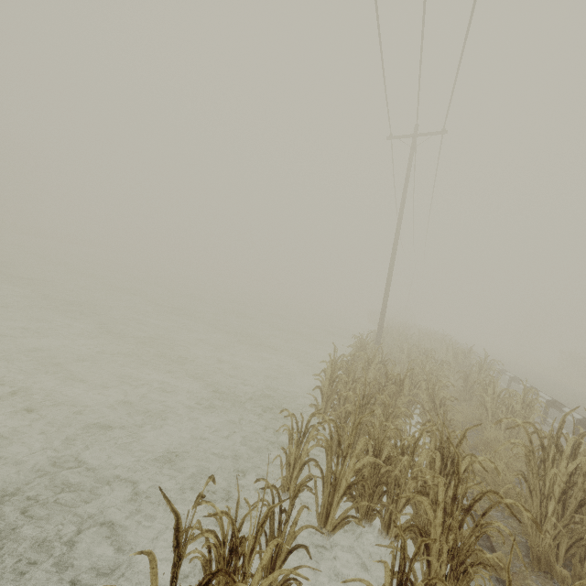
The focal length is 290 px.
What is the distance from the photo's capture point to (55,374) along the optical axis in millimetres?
6758

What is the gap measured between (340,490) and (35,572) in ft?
10.3

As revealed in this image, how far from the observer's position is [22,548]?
9.86 ft

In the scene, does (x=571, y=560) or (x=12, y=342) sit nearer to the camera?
(x=571, y=560)

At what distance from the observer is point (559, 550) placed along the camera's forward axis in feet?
12.8

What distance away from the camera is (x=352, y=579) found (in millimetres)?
2258

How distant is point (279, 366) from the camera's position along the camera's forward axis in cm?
1131

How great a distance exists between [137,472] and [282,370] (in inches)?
270

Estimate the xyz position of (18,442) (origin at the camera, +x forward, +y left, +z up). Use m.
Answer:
(4.43, 4.15, -2.26)

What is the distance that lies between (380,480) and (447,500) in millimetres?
835

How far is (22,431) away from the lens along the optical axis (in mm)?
4680

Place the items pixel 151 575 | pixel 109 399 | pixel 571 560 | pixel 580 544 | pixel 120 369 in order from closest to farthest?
pixel 151 575 → pixel 580 544 → pixel 571 560 → pixel 109 399 → pixel 120 369

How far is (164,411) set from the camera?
622 centimetres

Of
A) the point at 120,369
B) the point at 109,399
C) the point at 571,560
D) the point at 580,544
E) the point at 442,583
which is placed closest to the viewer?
the point at 442,583

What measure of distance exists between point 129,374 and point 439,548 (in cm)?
733

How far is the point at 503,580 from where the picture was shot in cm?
369

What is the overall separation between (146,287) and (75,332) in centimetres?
1691

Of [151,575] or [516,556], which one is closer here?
[151,575]

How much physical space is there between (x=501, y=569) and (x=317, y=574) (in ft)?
7.78

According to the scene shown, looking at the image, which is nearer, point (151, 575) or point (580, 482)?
point (151, 575)
